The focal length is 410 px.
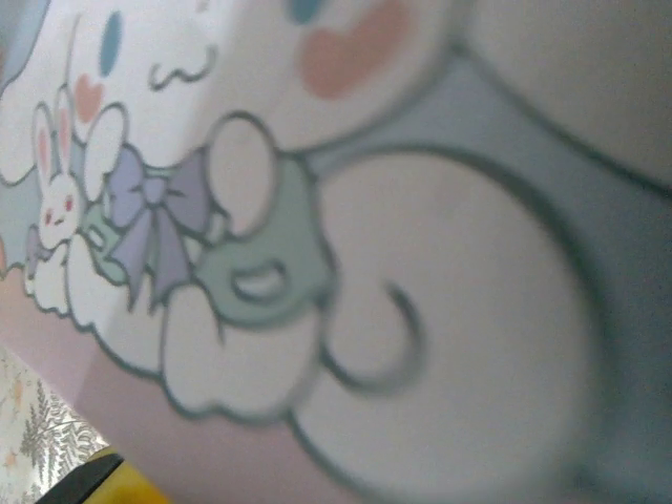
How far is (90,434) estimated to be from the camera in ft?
0.656

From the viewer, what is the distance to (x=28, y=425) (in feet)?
0.813
